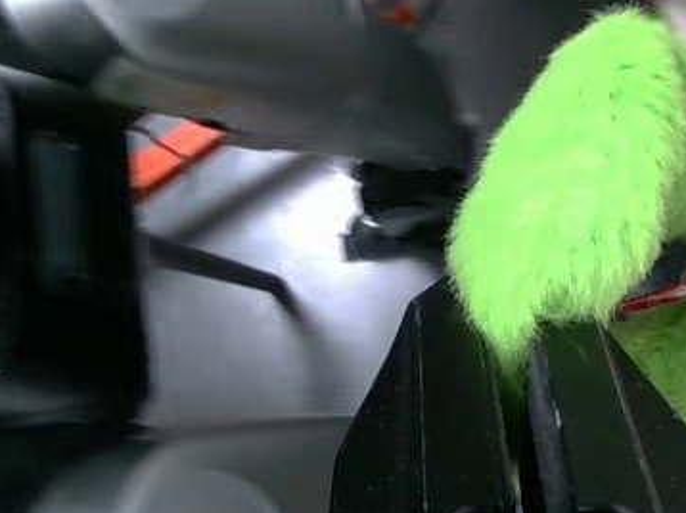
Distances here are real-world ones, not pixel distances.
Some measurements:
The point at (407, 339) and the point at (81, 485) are 21.0 cm apart.
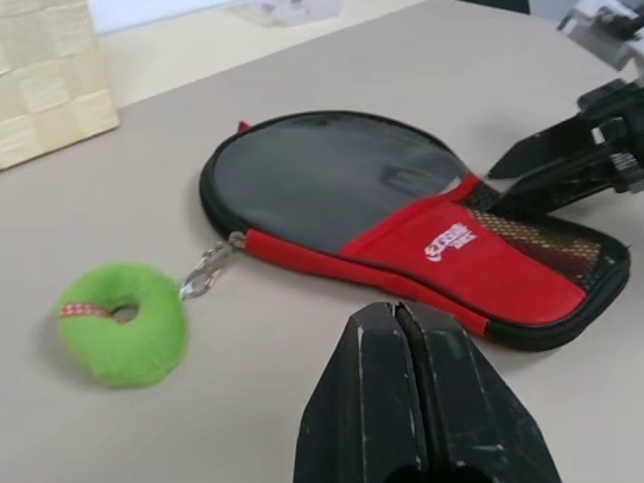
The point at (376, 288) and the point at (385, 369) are 23.3 cm apart.
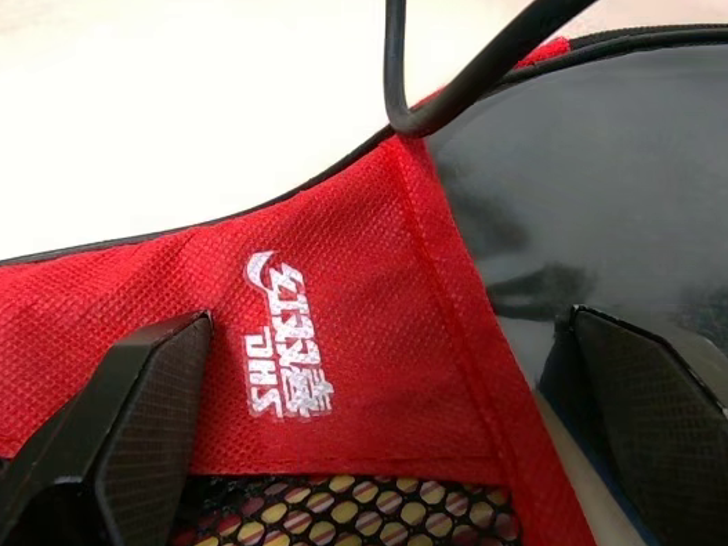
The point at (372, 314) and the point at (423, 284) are 1.1 cm apart.
